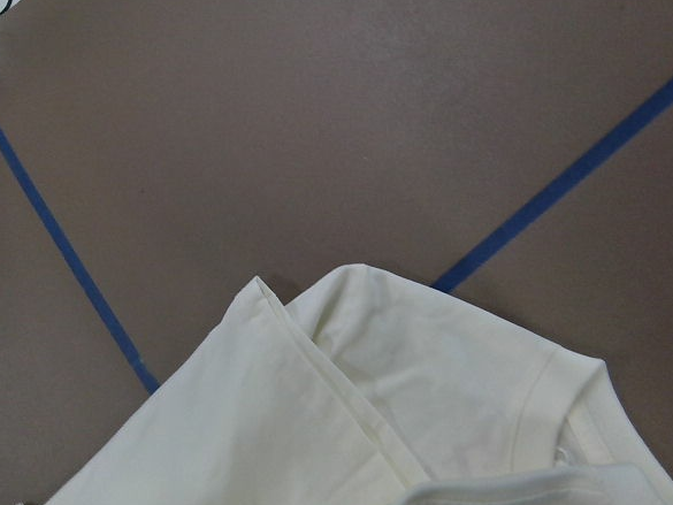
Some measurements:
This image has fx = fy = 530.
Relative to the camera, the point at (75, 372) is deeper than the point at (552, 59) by 69 millimeters.
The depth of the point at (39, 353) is 381 millimeters.
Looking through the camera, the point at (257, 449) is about 319 millimeters away.
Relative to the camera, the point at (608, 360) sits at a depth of 270 millimeters.
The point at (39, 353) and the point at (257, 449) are 183 millimeters apart.
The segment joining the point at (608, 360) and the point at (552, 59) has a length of 167 millimeters.
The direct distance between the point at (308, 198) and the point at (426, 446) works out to 161 millimeters.
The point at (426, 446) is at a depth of 291 millimeters.
